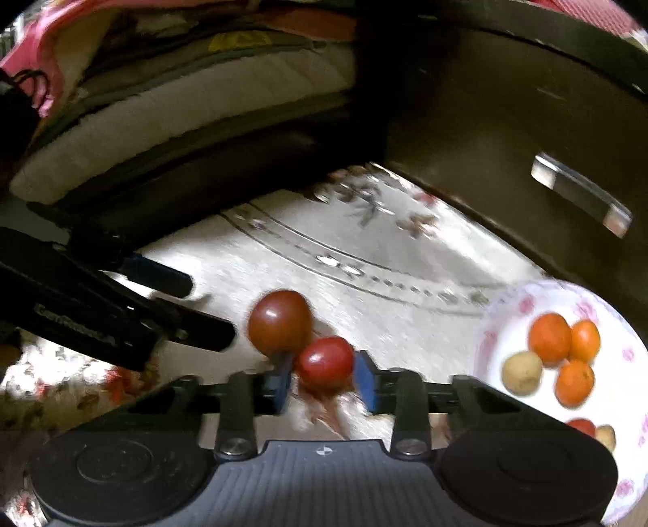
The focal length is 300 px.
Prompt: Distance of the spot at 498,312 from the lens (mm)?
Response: 170 millimetres.

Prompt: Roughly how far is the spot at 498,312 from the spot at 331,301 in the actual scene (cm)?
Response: 12 centimetres.

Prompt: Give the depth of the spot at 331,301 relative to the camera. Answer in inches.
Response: 8 inches.

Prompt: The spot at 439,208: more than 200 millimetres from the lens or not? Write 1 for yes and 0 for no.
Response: 1

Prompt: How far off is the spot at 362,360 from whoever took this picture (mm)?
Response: 118 millimetres.

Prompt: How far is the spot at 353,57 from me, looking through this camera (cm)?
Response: 28 centimetres.

